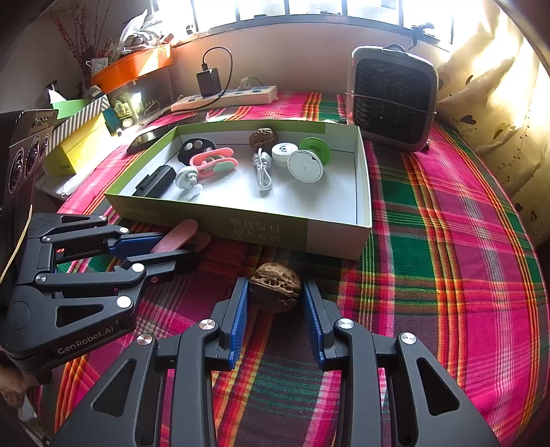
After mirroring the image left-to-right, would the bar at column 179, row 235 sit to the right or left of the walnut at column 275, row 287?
Right.
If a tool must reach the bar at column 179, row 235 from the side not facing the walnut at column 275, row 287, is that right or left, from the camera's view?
Left.
